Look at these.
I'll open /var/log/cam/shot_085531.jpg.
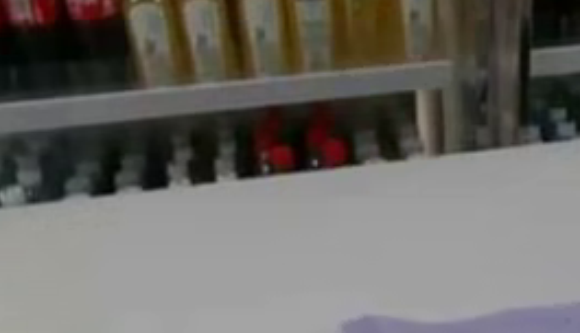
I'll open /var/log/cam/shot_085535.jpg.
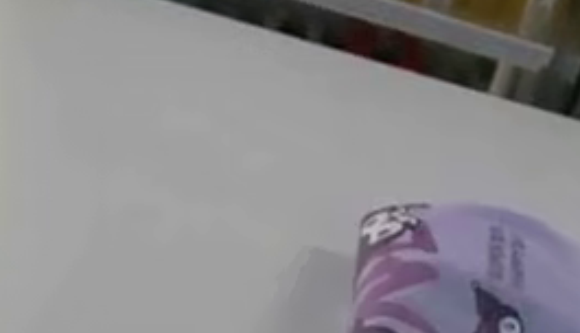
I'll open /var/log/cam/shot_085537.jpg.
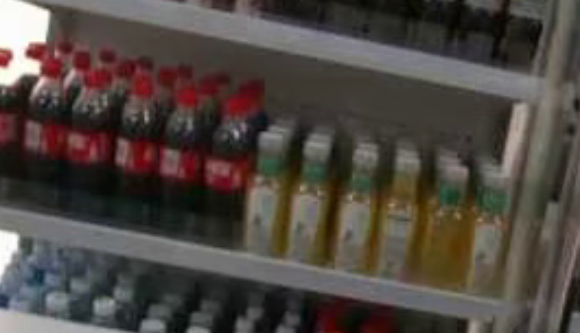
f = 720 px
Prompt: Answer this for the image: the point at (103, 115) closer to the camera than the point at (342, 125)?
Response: Yes

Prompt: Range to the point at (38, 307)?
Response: 126.7 centimetres

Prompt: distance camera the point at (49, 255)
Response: 143.3 centimetres

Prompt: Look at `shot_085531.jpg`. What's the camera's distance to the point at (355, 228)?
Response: 44.0 centimetres

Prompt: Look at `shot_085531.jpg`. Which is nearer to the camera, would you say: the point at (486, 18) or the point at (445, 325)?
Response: The point at (445, 325)

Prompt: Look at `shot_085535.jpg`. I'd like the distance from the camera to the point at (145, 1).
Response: 51.5 centimetres

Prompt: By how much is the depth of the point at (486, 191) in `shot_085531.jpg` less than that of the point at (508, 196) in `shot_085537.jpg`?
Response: 66.2 centimetres

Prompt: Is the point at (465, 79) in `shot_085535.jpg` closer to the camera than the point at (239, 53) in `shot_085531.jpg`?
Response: No

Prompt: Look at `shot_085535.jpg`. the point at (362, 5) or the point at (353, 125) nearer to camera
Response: The point at (353, 125)

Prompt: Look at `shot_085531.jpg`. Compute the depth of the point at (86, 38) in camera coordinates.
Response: 101.6 centimetres

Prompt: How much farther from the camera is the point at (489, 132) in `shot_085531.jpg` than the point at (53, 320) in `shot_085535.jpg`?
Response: 72.7 centimetres

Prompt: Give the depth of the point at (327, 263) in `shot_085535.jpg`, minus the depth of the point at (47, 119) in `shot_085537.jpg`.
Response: -88.1 centimetres

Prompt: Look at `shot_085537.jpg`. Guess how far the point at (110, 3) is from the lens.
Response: 116.7 centimetres

